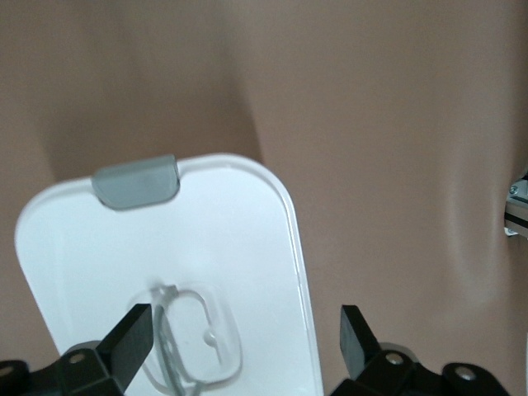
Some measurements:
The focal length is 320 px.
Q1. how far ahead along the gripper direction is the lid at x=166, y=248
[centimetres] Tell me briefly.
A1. 10.3 cm or so.

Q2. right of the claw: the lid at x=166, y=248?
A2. no

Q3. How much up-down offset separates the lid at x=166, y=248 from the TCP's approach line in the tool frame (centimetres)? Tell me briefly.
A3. 1.4 cm up in the tool frame.

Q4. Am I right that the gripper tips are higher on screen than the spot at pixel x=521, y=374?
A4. Yes.

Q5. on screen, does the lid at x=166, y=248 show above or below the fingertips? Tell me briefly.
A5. The lid at x=166, y=248 appears above the fingertips in the camera image.

